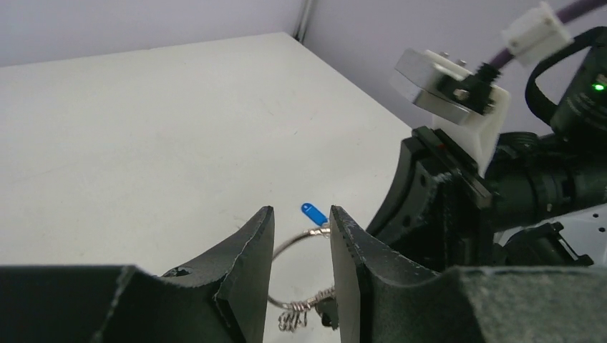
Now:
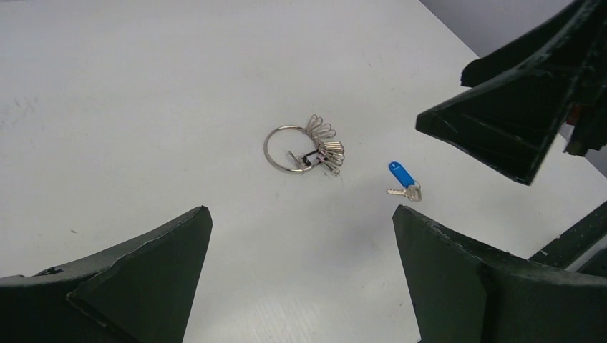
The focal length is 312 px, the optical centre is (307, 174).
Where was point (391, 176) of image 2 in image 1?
[305, 217]
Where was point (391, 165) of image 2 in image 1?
[303, 207]
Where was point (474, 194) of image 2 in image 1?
hidden
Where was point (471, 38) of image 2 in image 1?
[359, 81]
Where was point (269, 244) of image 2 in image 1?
hidden
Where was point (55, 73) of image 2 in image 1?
out of view
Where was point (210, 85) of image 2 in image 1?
[106, 154]
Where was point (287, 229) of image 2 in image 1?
hidden
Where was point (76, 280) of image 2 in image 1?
on the gripper
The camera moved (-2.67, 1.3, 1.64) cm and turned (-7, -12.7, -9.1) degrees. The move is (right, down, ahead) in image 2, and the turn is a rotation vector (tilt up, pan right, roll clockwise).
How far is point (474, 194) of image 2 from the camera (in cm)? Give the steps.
Match in image 1: hidden, so can't triangulate
Depth by eye ≈ 47.3 cm
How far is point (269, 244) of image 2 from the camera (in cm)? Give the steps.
Match in image 1: hidden, so can't triangulate
Depth by eye ≈ 36.7 cm
